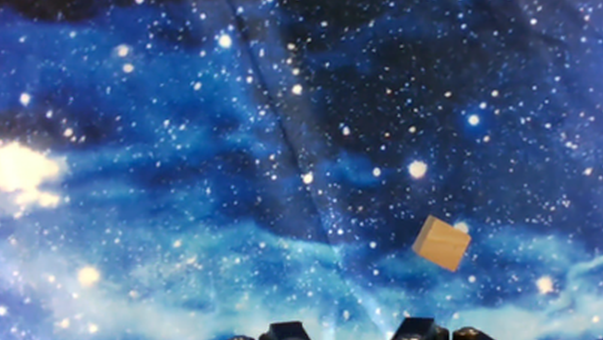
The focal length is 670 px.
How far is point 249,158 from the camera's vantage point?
0.338 metres

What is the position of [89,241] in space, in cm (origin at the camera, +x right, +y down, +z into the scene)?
(-10.4, 3.5, 34.2)

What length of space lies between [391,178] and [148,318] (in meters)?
0.138

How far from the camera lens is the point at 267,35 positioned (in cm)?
33.4

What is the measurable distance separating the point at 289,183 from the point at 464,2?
0.126 meters

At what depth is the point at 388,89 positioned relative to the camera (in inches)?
13.22

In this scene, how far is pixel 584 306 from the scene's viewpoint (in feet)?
1.107

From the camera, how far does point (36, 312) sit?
0.344m

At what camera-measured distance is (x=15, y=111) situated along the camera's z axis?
340 millimetres

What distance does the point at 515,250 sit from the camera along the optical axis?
0.338 m

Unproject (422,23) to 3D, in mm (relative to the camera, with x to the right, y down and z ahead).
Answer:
(61, -73, 334)

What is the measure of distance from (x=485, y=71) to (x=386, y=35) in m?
0.053

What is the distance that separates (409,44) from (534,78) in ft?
0.217

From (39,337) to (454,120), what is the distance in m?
0.231

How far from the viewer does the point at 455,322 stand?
33.9 centimetres

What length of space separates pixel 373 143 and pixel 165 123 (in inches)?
4.06

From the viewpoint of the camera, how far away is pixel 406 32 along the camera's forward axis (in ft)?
1.097

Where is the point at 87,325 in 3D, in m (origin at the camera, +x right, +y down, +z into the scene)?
(-0.105, 0.076, 0.344)
